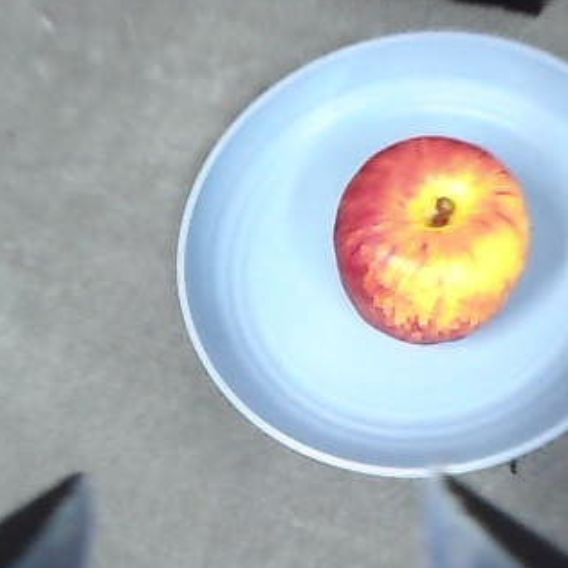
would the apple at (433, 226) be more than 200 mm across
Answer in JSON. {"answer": false}
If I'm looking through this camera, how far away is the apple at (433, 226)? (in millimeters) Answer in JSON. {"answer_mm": 290}
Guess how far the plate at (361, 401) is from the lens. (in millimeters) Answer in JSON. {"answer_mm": 340}
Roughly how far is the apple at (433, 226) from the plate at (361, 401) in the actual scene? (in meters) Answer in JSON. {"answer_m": 0.086}
